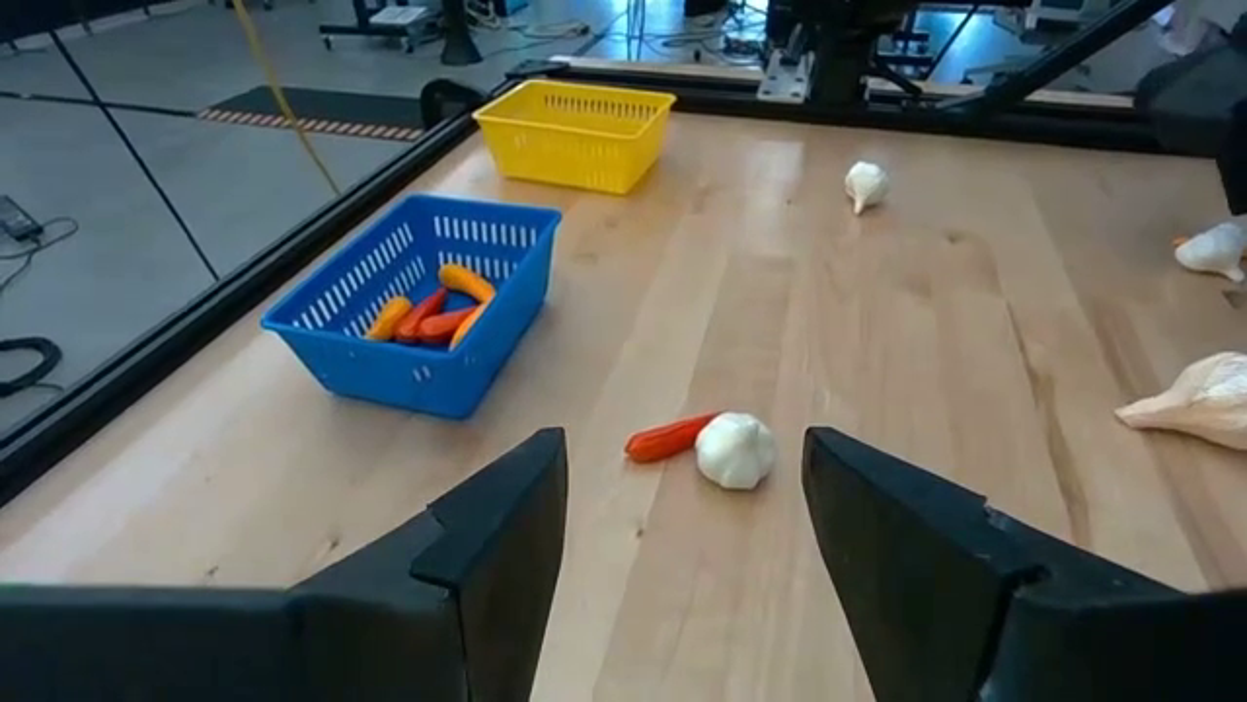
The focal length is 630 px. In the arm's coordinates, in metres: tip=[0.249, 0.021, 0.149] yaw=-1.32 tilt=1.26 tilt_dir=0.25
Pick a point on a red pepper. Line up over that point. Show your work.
Red pepper: at (669, 437)
Spot straight below the gripper: below the image
Offset right in the image ≈ 0.009 m
Offset up in the image ≈ 0.153 m
Image right, in the arm's axes = (cos(yaw), sin(yaw)) = (cos(-1.32), sin(-1.32)) = (0.248, -0.969)
Image up, in the arm's axes = (-sin(yaw), cos(yaw)) = (0.969, 0.248)
Move = offset right * image right + offset up * image up = 0.009 * (0.248, -0.969) + 0.153 * (0.969, 0.248) = (0.150, 0.029) m
Goal = tip + move = (0.249, 0.021) + (0.150, 0.029) = (0.399, 0.050) m
Length of the move = sqrt(0.150^2 + 0.029^2) = 0.153 m
Lined up already (within 0.02 m)? 0.153 >= 0.02, so no
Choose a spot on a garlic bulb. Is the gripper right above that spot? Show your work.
Garlic bulb: at (735, 453)
Spot straight below the gripper: below the image
Offset right in the image ≈ 0.039 m
Offset up in the image ≈ 0.131 m
Image right, in the arm's axes = (cos(yaw), sin(yaw)) = (cos(-1.32), sin(-1.32)) = (0.248, -0.969)
Image up, in the arm's axes = (-sin(yaw), cos(yaw)) = (0.969, 0.248)
Move = offset right * image right + offset up * image up = 0.039 * (0.248, -0.969) + 0.131 * (0.969, 0.248) = (0.137, -0.005) m
Goal = tip + move = (0.249, 0.021) + (0.137, -0.005) = (0.386, 0.016) m
Length of the move = sqrt(0.137^2 + (-0.005)^2) = 0.137 m
Lined up (within 0.02 m)? 0.137 >= 0.02, so no
